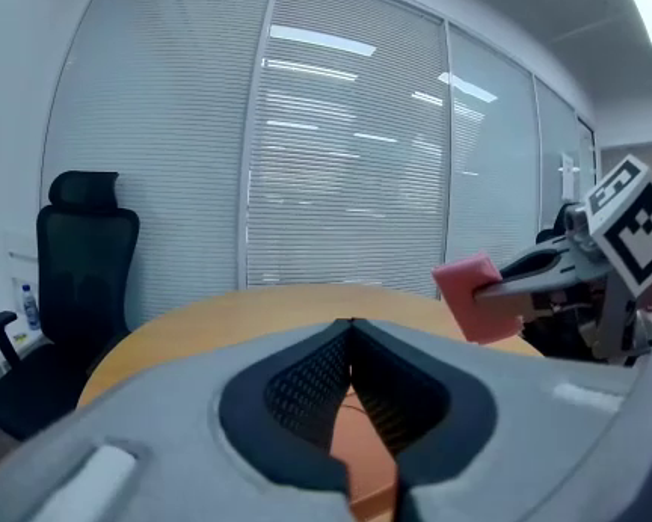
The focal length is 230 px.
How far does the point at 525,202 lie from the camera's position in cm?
138.2

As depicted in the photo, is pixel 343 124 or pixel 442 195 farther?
pixel 442 195

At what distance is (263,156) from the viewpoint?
0.93 meters

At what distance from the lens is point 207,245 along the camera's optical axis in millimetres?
997

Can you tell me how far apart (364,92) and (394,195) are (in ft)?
1.87

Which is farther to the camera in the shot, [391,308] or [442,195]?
[442,195]

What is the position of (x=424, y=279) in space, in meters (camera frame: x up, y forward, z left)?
(-0.128, 1.288, -0.578)

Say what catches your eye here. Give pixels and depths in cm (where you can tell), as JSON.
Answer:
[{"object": "box", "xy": [364, 436]}, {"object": "cloth", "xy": [468, 299], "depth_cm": 21.4}]

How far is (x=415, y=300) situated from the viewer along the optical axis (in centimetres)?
83.1

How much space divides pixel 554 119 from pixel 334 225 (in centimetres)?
253.0

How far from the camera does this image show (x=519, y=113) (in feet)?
3.90

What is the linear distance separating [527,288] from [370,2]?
1.65m

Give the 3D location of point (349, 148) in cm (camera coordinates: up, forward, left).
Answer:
(54.1, 100.4, -10.6)

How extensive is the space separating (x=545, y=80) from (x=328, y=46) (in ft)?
7.61

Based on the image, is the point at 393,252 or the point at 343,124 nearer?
the point at 343,124

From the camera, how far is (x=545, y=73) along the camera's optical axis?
1.17 m

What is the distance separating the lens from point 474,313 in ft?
0.71

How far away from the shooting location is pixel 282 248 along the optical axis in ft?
3.48
